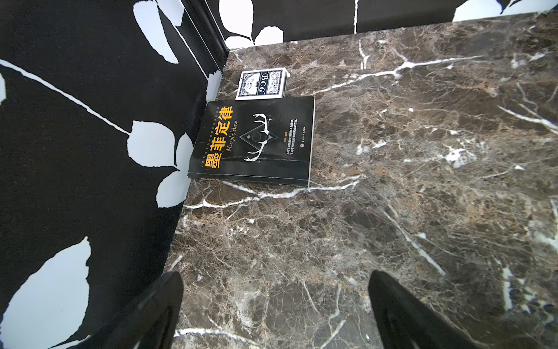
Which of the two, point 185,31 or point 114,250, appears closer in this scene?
point 114,250

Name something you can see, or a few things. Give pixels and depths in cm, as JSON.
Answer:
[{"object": "black book", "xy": [254, 142], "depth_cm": 32.7}]

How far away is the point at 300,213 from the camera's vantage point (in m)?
0.28

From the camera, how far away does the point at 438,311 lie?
20.8 centimetres

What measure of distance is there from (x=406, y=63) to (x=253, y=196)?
0.33 metres

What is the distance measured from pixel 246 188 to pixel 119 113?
0.20m

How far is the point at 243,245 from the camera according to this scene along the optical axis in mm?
285

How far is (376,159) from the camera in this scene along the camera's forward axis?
283mm

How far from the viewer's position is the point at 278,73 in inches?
14.40

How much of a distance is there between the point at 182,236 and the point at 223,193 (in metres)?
0.09

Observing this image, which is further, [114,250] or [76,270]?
[114,250]

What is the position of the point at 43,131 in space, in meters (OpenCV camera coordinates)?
(-0.235, -0.036, 0.199)

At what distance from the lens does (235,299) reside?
0.26 meters

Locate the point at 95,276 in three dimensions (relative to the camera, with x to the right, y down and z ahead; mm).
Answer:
(-227, 128, 248)

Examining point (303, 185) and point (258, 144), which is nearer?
point (303, 185)

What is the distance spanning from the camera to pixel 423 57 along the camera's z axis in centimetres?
32.5

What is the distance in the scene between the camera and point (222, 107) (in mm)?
372

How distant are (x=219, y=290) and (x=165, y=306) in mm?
218
